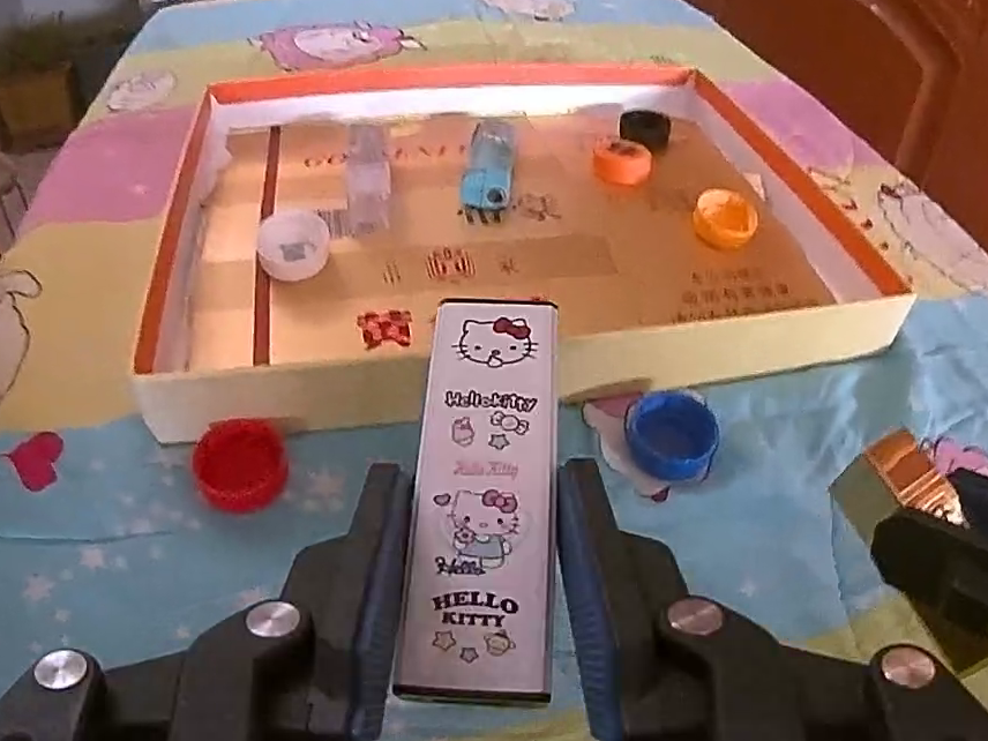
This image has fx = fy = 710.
Which direction, right or left, gets the white Hello Kitty box near x=487, y=487 over to the blue cap near x=673, y=431?
[A] left
[B] right
Answer: [B]
For reaching the blue tube, does the red cap near x=238, y=466 go up or down in the picture?
[A] down
[B] up
Answer: [B]
what's the camera-frame offset from the shallow orange-rimmed tray near x=793, y=341 to the blue cap near x=673, y=431 (left/right, up/down, forward/back)?
[A] left: 52 millimeters; down: 29 millimeters; back: 17 millimeters
[B] left: 52 millimeters; up: 29 millimeters; back: 17 millimeters
[C] right: 52 millimeters; up: 29 millimeters; back: 17 millimeters
[D] right: 52 millimeters; down: 29 millimeters; back: 17 millimeters
Answer: [A]
in the frame, does the white cap near x=294, y=245 sit left or right of the white Hello Kitty box near x=487, y=487?
[A] right
[B] left
Answer: [B]
The blue tube is the target. Does the red cap near x=238, y=466 need to go farther from the camera or closer to it to reach it? Choose one.
[A] farther
[B] closer
Answer: [A]
If we moved the red cap near x=238, y=466 instead of the camera, which way sideways would it need to go to be horizontally centred in the photo?
[A] right
[B] left
Answer: [A]
